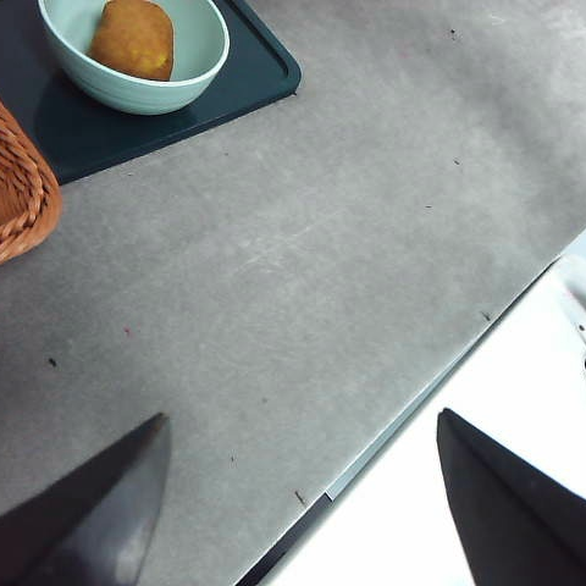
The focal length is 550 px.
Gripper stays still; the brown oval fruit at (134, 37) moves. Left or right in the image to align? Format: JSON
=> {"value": "right"}
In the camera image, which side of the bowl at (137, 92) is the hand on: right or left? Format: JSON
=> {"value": "right"}
